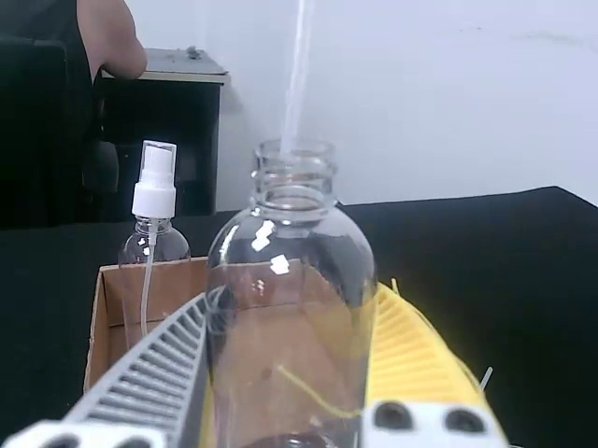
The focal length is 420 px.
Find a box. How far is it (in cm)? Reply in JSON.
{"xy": [106, 331], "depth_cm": 30.5}
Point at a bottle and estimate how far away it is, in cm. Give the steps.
Position in the image: (291, 288)
Endpoints: (206, 294), (374, 294)
Span in pixels = 374 - 206 = 168 px
Actual span ≈ 4.2 cm
Depth = focal length * actual span / span in pixels = 420 * 4.2 / 168 = 10.5 cm
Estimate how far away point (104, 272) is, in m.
0.308
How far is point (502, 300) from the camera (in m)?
0.418
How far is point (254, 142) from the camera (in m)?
1.832
